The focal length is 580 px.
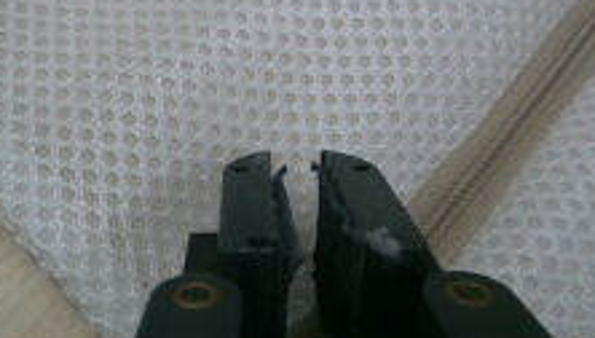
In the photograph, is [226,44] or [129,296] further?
[226,44]

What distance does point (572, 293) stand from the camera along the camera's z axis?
0.391ft

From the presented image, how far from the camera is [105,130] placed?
10.6cm

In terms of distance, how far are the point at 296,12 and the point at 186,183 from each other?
0.058 metres

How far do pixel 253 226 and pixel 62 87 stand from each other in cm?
5.5

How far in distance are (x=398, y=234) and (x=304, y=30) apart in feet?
0.237

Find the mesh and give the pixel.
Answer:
(124, 41)

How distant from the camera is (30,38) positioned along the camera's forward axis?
11.4 cm

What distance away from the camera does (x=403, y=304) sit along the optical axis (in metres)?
0.076

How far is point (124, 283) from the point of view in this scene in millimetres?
98

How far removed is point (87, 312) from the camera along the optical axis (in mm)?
96

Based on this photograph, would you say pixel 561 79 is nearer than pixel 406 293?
No

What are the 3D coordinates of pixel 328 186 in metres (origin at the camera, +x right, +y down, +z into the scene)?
(0.005, 0.003, 0.093)

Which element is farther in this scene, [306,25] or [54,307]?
[306,25]

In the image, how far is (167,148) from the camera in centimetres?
10.9

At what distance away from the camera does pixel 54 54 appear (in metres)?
0.113

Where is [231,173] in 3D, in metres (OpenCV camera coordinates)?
(-0.011, 0.001, 0.095)

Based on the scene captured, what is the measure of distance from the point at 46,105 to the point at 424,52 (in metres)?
0.089
